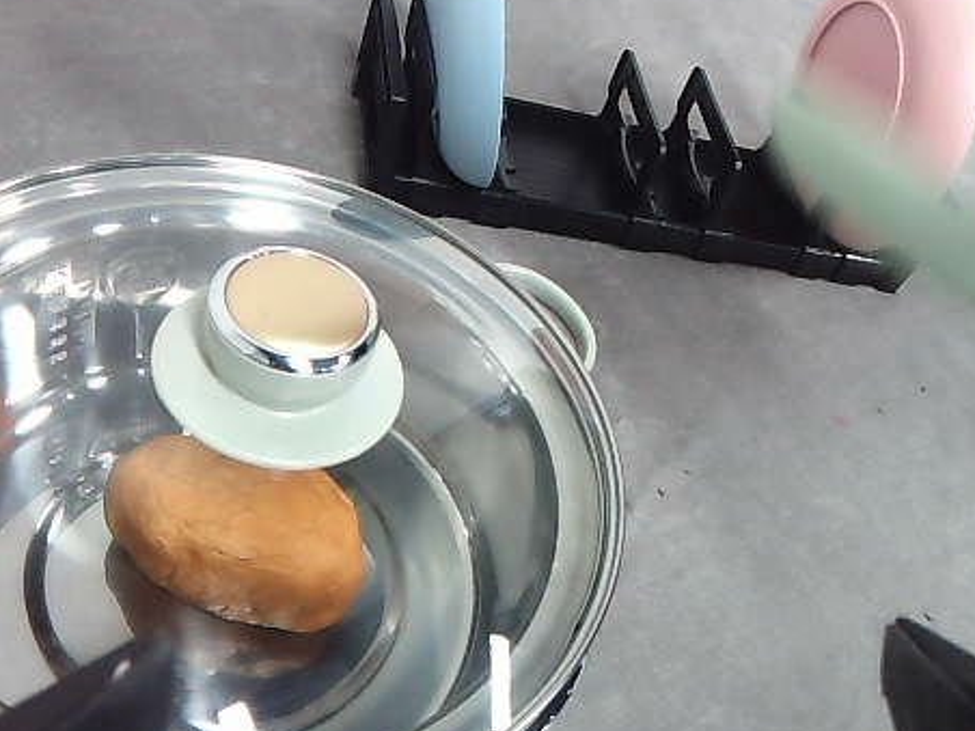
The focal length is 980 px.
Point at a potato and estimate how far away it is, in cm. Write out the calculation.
Location: (259, 546)
Endpoints: (105, 501), (366, 568)
Apparent size = √((366 − 105)² + (568 − 501)²) = 269 px
Actual size ≈ 9.1 cm
Depth = focal length × actual size ÷ apparent size = 980 × 9.1 ÷ 269 = 33.2 cm
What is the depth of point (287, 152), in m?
0.607
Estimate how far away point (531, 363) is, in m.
0.380
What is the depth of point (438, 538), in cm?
42.1
